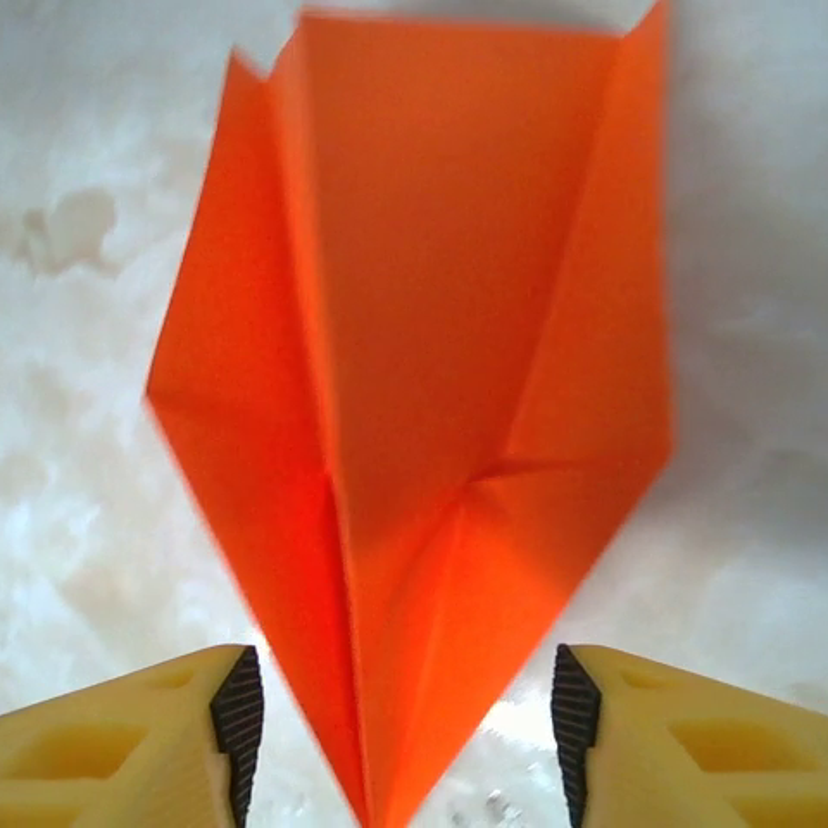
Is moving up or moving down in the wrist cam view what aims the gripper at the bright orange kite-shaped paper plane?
up

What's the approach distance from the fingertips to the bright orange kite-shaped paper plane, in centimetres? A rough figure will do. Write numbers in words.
six centimetres

